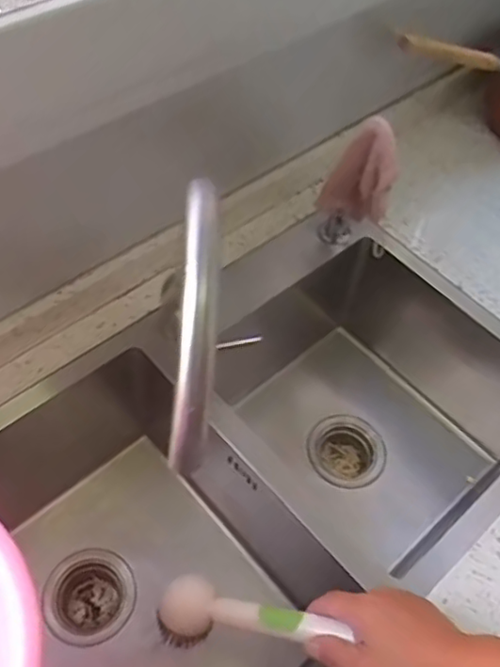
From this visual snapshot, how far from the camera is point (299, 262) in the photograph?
3.368 feet

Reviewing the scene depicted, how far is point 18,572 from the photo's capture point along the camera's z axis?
0.420 metres

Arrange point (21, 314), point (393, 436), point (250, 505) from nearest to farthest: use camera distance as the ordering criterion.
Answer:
point (21, 314) < point (250, 505) < point (393, 436)

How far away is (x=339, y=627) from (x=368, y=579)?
2.83 inches

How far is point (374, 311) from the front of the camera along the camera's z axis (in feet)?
3.271

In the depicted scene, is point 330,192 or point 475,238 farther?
point 475,238

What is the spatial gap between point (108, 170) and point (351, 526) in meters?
0.542

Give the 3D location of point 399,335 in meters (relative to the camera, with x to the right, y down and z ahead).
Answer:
(0.239, 0.003, 1.016)

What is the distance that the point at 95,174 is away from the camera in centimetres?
72.3

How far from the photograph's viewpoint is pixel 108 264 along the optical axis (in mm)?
737

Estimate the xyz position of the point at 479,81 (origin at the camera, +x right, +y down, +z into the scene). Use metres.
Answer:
(0.318, -0.349, 0.880)

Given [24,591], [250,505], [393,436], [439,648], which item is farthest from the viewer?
[393,436]

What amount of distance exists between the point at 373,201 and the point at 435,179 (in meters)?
0.269

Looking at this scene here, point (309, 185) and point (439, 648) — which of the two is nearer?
point (439, 648)

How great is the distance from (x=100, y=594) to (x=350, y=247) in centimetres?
56.9

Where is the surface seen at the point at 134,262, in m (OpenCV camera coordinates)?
(-0.137, -0.085, 0.753)

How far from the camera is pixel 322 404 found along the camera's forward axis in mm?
1226

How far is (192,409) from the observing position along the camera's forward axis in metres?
0.383

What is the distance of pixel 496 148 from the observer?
36.23 inches

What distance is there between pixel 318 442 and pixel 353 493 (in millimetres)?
84

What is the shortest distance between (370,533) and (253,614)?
1.009 ft

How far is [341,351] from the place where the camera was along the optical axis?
1.063 m

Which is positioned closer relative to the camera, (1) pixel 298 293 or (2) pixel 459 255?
(2) pixel 459 255
